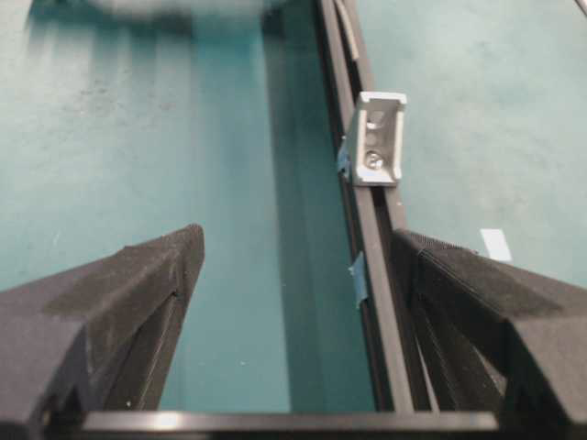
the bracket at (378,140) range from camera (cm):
25.2
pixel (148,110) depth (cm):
30.1
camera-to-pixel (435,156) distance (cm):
31.2
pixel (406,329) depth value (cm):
21.0
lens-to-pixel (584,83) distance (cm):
36.8
